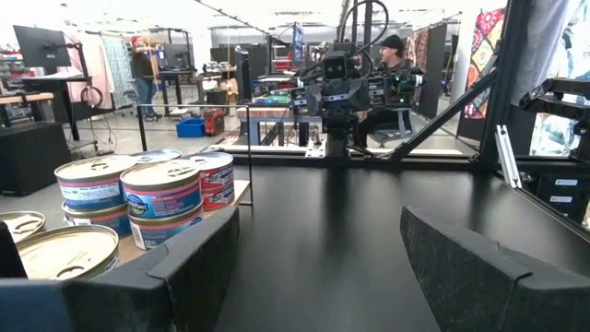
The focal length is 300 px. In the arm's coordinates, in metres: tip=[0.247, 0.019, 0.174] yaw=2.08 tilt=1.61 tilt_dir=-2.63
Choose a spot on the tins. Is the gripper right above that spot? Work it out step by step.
Tins: at (162, 199)
Where the gripper would land: below the image
Offset right in the image ≈ -0.157 m
Offset up in the image ≈ 0.193 m
Image right, in the arm's axes = (cos(yaw), sin(yaw)) = (cos(2.08), sin(2.08)) = (-0.487, 0.873)
Image up, in the arm's axes = (-sin(yaw), cos(yaw)) = (-0.873, -0.487)
Move = offset right × image right + offset up × image up = -0.157 × (-0.487, 0.873) + 0.193 × (-0.873, -0.487) = (-0.092, -0.231) m
Target = tip + move = (0.247, 0.019) + (-0.092, -0.231) = (0.155, -0.212) m
Distance to move = √((-0.092)² + (-0.231)²) = 0.249 m
Lined up (within 0.02 m)? 0.249 ≥ 0.02, so no
